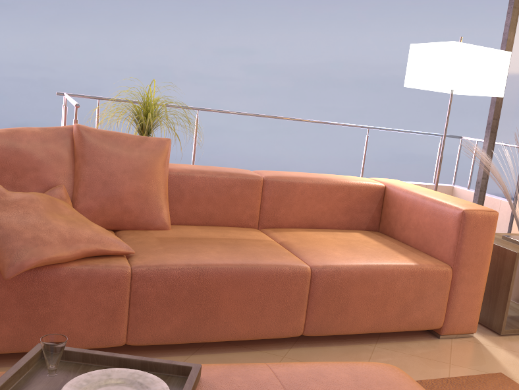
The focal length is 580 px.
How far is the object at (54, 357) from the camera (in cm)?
139.0
